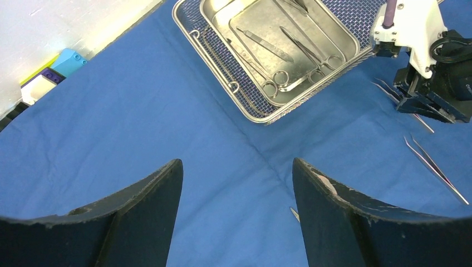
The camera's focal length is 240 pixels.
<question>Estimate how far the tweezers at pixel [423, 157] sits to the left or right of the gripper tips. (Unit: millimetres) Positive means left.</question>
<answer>-271</answer>
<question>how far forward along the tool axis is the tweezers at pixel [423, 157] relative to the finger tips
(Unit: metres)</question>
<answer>0.113</answer>
